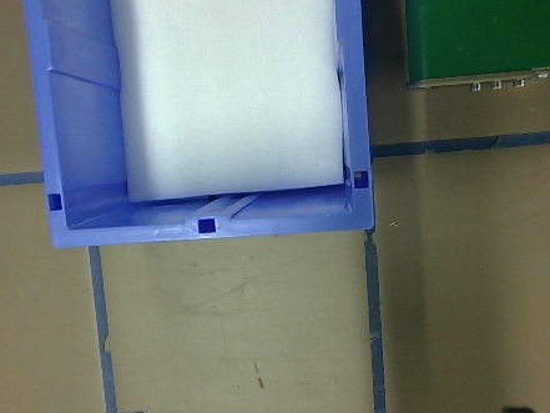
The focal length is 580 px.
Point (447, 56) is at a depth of 0.388m.
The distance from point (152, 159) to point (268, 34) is 0.131m.
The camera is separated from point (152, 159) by 0.453m.
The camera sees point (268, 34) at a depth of 0.437m.
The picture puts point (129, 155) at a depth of 0.455m.
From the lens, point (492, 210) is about 0.462m away.
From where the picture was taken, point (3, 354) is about 0.524m away.
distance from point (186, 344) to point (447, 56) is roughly 0.315m
